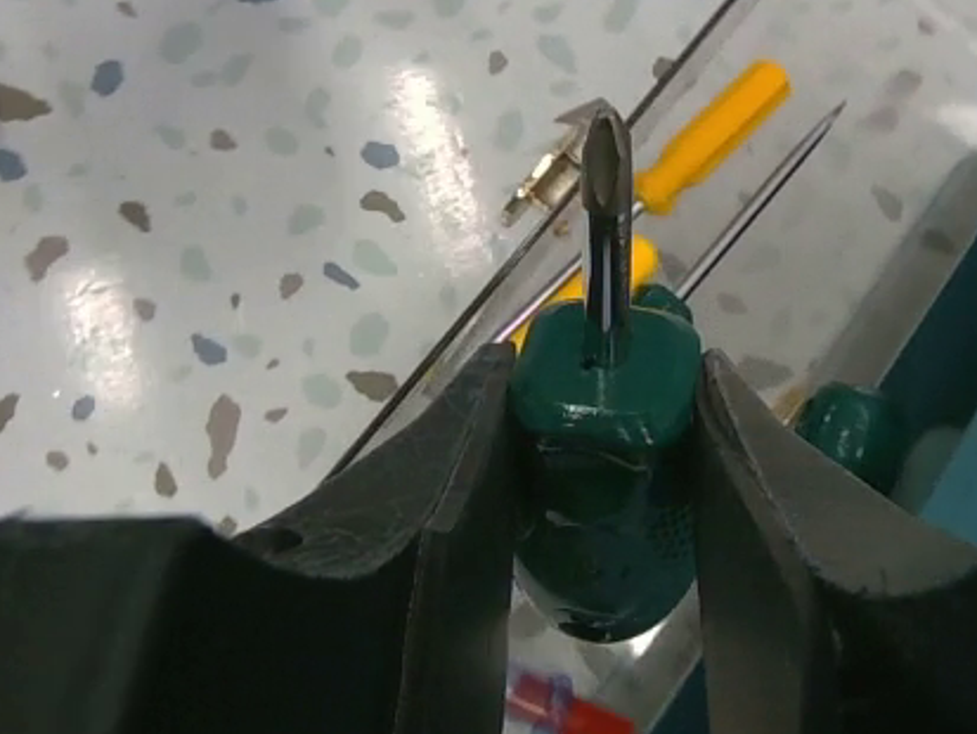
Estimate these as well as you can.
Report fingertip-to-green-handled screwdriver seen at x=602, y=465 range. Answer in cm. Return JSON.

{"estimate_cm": 3.0}

